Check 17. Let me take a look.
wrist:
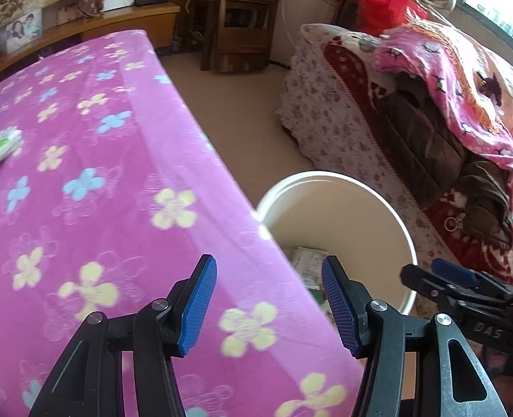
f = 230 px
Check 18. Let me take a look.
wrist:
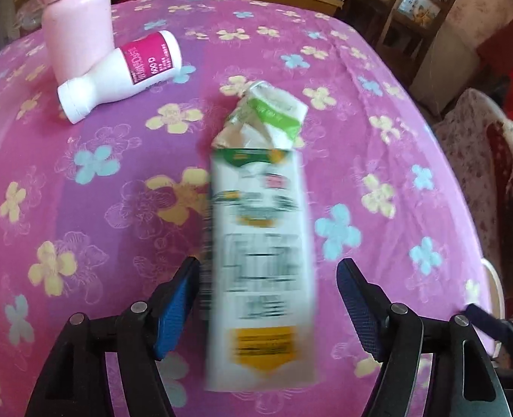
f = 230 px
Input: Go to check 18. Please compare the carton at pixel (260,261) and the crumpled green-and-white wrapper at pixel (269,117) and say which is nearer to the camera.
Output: carton
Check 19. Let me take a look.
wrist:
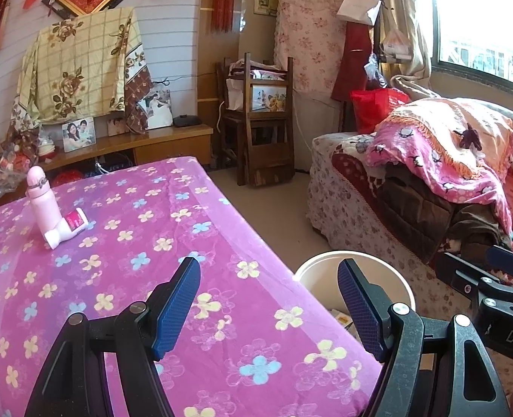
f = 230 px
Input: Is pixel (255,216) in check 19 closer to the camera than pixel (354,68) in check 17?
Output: No
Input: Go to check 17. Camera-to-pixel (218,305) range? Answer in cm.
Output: 14.5
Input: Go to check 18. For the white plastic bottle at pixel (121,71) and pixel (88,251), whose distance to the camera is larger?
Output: white plastic bottle at pixel (121,71)
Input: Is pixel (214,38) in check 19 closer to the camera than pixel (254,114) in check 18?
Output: No
